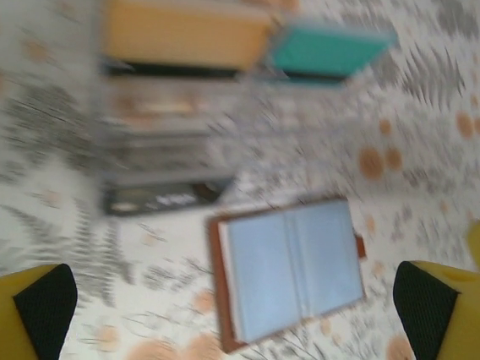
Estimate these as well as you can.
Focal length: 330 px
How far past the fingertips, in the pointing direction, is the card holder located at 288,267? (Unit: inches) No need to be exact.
Approximately 6 inches

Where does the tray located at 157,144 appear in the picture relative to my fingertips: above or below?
Above

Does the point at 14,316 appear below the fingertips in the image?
Yes

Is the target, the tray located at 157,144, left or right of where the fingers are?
Left

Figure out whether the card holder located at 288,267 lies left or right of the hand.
Right

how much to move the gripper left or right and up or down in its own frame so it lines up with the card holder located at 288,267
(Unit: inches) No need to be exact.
Right 2 inches; down 5 inches

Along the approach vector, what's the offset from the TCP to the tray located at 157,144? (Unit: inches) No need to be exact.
Approximately 7 inches

